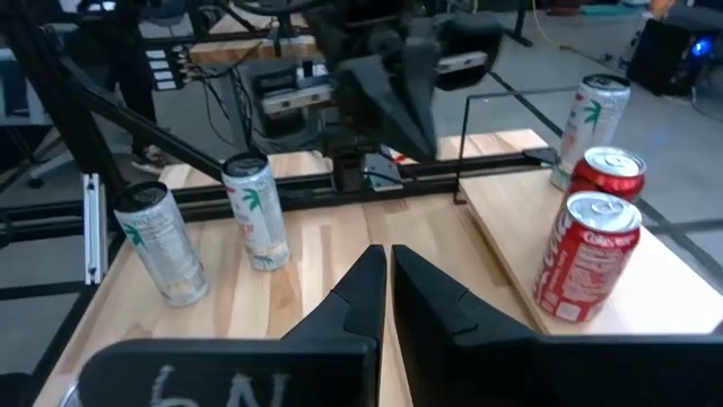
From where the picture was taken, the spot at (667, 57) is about 2.76m away.
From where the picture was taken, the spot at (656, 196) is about 1.90m away.
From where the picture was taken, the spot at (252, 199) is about 0.42m away.
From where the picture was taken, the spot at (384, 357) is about 0.39m away.
